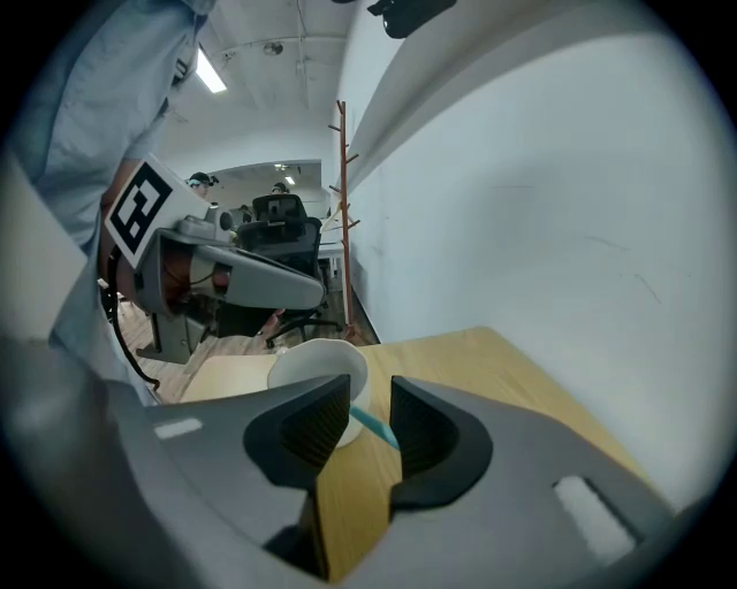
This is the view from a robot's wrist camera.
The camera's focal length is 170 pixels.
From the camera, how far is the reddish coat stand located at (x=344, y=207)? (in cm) 96.6 cm
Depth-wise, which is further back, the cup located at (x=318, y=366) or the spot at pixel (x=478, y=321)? The spot at pixel (x=478, y=321)
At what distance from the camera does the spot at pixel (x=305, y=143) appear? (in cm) 252.8 cm
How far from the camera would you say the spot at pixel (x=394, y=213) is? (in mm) 829 mm
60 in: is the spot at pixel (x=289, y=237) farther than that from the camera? No
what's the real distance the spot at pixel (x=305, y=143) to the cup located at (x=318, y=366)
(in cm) 383.9 cm
